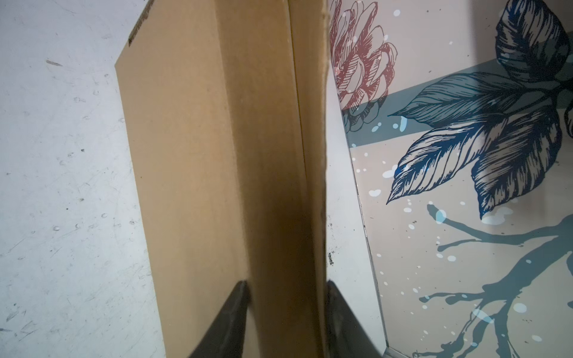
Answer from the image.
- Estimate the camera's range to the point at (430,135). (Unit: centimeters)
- ~39.0 centimeters
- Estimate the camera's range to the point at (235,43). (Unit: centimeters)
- ~8.9 centimeters
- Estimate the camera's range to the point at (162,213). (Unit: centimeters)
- ~16.4 centimeters
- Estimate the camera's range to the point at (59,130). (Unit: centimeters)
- ~16.5 centimeters
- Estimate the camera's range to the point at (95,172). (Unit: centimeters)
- ~17.9 centimeters
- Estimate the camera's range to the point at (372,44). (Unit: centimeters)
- ~41.3 centimeters
